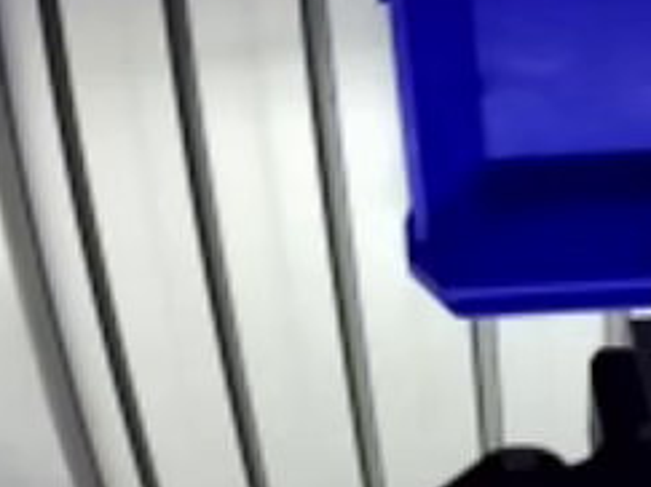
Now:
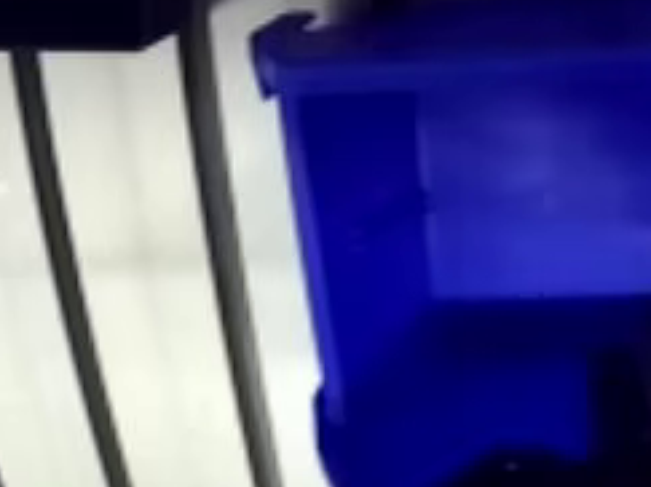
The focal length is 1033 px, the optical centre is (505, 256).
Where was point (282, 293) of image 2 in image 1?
[370, 158]
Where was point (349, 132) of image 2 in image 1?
[433, 30]
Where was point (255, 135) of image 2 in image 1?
[354, 39]
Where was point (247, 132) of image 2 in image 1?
[348, 37]
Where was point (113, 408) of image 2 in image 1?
[227, 260]
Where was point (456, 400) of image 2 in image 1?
[507, 223]
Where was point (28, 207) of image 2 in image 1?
[167, 100]
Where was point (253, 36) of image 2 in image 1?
out of view
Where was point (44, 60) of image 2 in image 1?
out of view
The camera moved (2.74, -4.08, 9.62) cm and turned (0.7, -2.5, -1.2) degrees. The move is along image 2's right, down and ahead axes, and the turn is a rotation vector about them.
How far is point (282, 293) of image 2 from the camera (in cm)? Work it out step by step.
Same point in image 1: (370, 158)
Lens distortion: small
Without the rotation = (370, 158) rotated by (-0.7, 2.5, 1.2) degrees = (418, 169)
Disparity in x = 418 - 282 = 136 px
Pixels from centre = 418 - 505 = -87 px
Depth = (focal length * move right - pixels from centre * move ahead) / disparity = (1033 * 2.74 - (-87) * 9.62) / 136 = (2830.42 - (-836.94)) / 136 = 3667.36 / 136 = 27.0 cm
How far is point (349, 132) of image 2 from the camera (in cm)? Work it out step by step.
Same point in image 1: (433, 30)
Lens distortion: small
Without the rotation = (433, 30) rotated by (-0.7, 2.5, 1.2) degrees = (483, 43)
Disparity in x = 483 - 349 = 134 px
Pixels from centre = 483 - 505 = -22 px
Depth = (focal length * move right - pixels from centre * move ahead) / disparity = (1033 * 2.74 - (-22) * 9.62) / 134 = (2830.42 - (-211.64)) / 134 = 3042.06 / 134 = 22.7 cm
